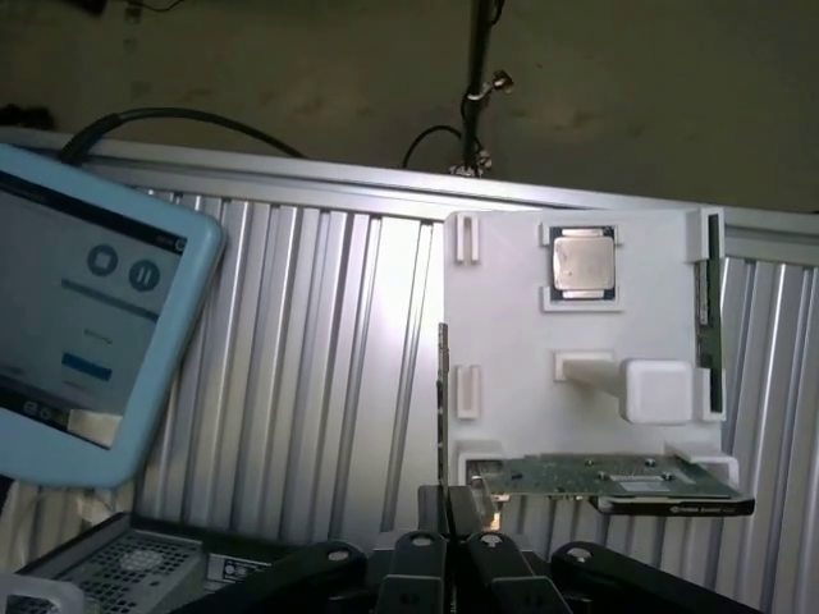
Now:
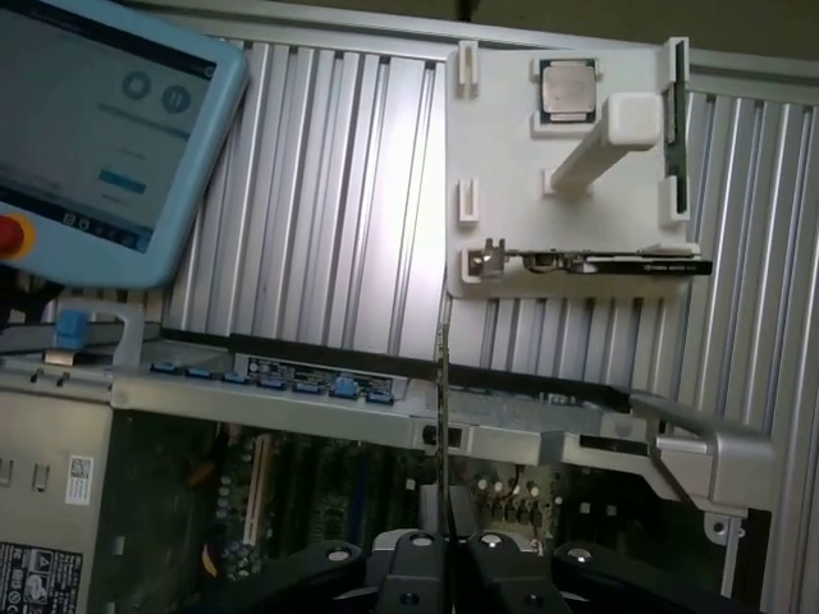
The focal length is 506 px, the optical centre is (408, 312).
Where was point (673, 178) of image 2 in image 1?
[706, 371]
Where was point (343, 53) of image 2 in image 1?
[329, 211]
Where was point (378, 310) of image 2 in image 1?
[367, 502]
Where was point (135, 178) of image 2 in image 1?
[100, 363]
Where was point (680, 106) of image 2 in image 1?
[713, 285]
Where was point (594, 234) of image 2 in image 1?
[612, 429]
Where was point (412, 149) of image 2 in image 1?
[406, 320]
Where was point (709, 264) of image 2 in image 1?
[751, 499]
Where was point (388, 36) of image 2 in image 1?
[379, 190]
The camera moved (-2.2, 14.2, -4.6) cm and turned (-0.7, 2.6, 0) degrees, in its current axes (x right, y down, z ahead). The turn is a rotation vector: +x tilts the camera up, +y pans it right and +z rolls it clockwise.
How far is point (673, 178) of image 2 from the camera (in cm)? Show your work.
Match in image 1: (706, 371)
Lens distortion: small
With the camera's turn undone = (706, 371) rotated by (0.7, -2.6, 0) degrees = (675, 363)
Parallax in y = 363 - 178 = 185 px
Pixels from centre = 363 - 312 = 51 px
Depth = (focal length * move down - pixels from centre * move ahead) / parallax = (506 * 14.2 - 51 * (-4.6)) / 185 = (7185.2 - (-234.6)) / 185 = 7419.8 / 185 = 40.1 cm
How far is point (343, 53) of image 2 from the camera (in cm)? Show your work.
Match in image 1: (329, 211)
Lens distortion: small
With the camera's turn undone = (329, 211) rotated by (0.7, -2.6, 0) degrees = (305, 204)
Parallax in y = 204 - 53 = 151 px
Pixels from centre = 204 - 312 = -108 px
Depth = (focal length * move down - pixels from centre * move ahead) / parallax = (506 * 14.2 - (-108) * (-4.6)) / 151 = (7185.2 - 496.8) / 151 = 6688.4 / 151 = 44.3 cm
